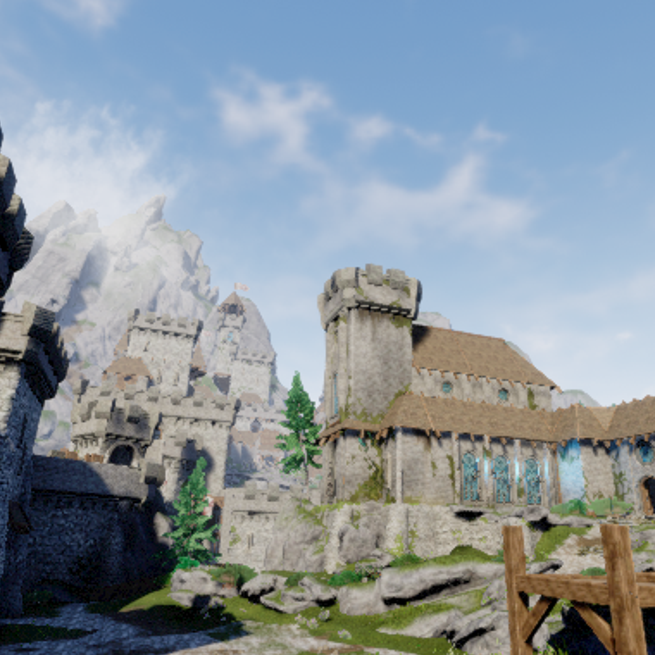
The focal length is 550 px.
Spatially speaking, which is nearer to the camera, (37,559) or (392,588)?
(392,588)

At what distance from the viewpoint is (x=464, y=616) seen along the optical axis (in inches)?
1001

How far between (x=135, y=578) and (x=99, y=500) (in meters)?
7.19

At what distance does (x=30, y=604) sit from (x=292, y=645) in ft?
82.5

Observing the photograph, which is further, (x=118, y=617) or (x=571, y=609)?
(x=118, y=617)

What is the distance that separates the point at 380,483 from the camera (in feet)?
145

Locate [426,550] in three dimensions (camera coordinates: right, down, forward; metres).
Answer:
(7.18, 16.07, 39.51)

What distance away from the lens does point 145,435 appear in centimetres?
5647

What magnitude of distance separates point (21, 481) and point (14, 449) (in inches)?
292

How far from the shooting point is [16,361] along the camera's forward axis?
104ft

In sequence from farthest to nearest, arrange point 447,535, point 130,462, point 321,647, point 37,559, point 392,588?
point 130,462 → point 37,559 → point 447,535 → point 392,588 → point 321,647

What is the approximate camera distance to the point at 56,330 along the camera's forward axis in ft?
113

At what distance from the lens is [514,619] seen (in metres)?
12.0

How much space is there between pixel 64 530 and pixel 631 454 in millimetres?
45829

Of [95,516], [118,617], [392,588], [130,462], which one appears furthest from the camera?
[130,462]

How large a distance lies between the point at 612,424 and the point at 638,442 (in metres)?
3.23

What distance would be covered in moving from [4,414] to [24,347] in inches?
150

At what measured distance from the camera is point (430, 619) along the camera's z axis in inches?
1072

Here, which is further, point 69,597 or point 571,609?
point 69,597

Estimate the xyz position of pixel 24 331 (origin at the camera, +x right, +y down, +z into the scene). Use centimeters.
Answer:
(-1712, 28, 3161)

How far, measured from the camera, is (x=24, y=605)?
128 ft

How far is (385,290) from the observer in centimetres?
4975

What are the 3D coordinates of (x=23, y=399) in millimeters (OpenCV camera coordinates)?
(-17971, 4275, 33012)
